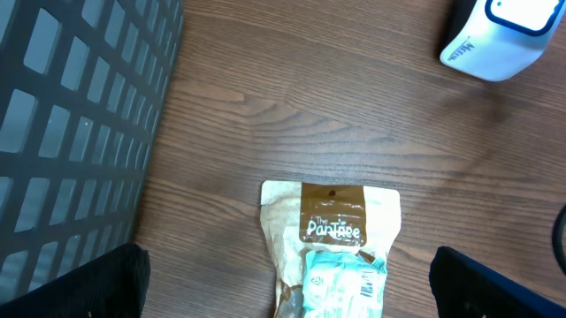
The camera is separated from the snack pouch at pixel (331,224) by thirty centimetres.
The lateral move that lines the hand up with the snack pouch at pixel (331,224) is five centimetres right.
